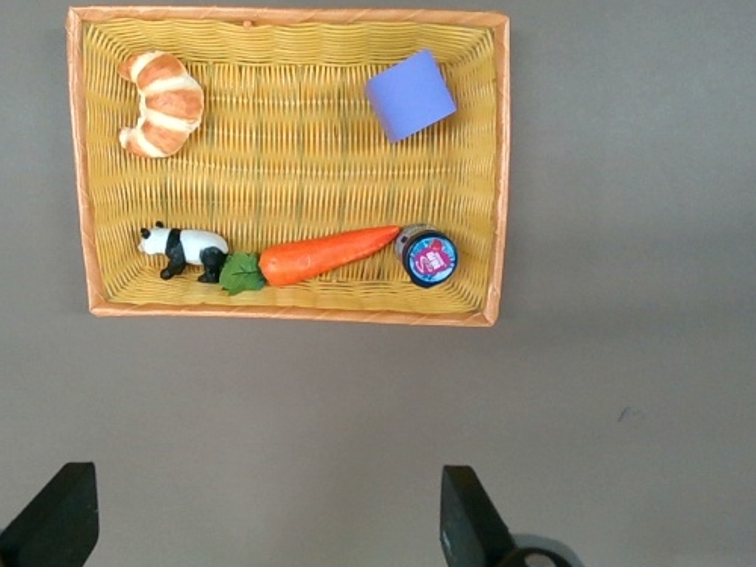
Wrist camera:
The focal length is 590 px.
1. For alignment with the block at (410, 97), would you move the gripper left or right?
right
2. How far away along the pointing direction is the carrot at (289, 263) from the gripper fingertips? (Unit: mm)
about 424 mm
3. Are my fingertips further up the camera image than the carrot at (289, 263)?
no
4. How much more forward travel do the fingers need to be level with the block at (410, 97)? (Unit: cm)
about 37.3 cm
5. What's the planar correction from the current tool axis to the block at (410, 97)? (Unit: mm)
right: 103 mm / up: 191 mm
